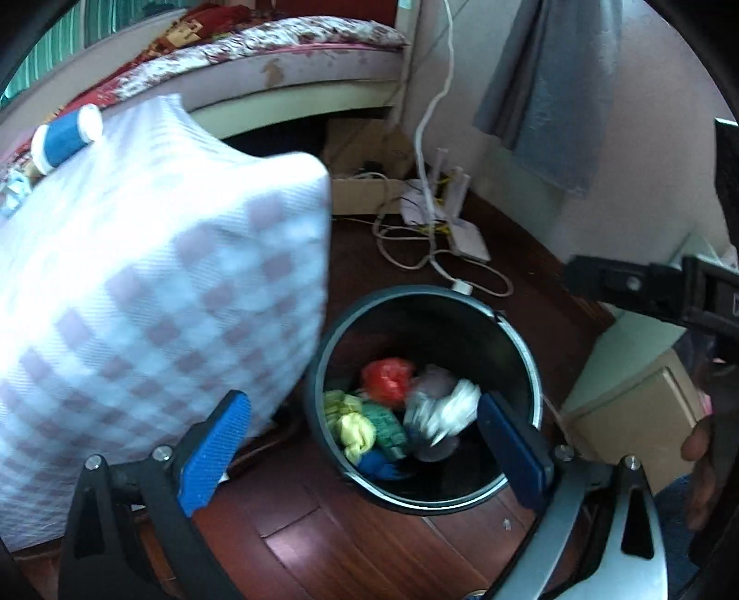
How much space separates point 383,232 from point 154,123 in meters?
0.619

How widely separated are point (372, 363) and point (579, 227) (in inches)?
25.13

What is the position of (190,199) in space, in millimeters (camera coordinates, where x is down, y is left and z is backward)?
(-40, 59, -79)

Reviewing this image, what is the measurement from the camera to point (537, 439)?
72 mm

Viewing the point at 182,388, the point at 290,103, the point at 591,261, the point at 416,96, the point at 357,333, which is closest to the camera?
the point at 591,261

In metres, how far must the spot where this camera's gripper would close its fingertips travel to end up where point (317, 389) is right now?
0.122

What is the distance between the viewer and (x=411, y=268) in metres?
0.655

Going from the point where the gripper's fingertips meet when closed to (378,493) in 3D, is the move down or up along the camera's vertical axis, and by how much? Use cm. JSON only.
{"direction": "down", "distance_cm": 10.6}

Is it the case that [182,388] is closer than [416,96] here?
Yes

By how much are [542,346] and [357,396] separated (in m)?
0.462

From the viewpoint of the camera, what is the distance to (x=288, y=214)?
0.101m

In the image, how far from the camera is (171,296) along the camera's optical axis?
0.290 feet

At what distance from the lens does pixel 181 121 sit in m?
0.167

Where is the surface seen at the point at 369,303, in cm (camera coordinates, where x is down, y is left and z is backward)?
(-1.2, -0.8, -29.6)

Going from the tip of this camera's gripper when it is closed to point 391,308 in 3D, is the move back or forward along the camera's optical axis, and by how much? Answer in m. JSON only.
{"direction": "forward", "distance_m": 0.188}

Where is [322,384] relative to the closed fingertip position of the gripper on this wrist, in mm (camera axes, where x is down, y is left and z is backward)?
(28, 35, -117)

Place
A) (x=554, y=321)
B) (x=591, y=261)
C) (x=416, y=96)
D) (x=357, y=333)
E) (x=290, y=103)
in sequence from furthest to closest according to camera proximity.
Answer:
1. (x=416, y=96)
2. (x=554, y=321)
3. (x=290, y=103)
4. (x=357, y=333)
5. (x=591, y=261)

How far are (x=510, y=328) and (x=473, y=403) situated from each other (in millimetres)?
107

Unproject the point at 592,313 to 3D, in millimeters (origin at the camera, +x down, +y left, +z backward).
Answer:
(-6, -647, -596)

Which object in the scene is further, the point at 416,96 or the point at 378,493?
the point at 416,96

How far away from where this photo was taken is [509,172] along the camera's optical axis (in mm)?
639

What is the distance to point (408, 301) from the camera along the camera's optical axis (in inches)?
12.45

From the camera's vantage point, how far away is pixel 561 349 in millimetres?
569

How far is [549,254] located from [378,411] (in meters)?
0.641

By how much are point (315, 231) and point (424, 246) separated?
0.627 metres

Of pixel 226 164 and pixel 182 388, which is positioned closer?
pixel 226 164

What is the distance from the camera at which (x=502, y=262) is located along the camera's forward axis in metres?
0.709
